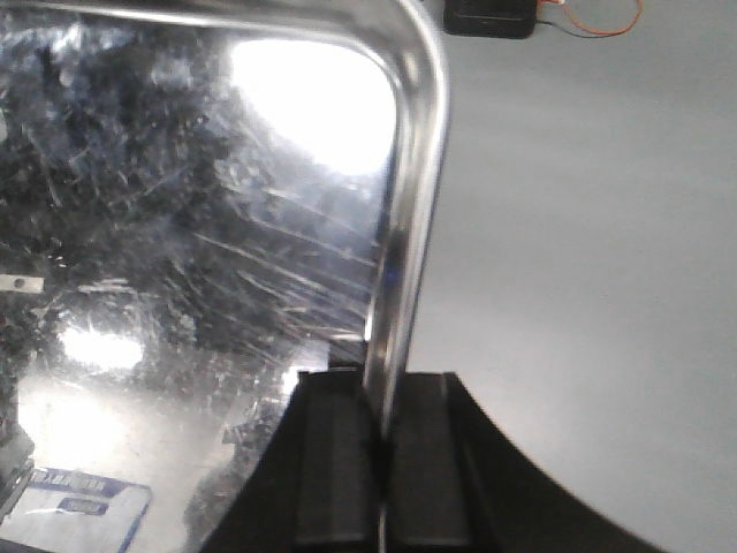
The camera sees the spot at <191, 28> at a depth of 0.160 m.
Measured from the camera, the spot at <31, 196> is 0.170 m away.
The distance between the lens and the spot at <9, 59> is 0.166 m.
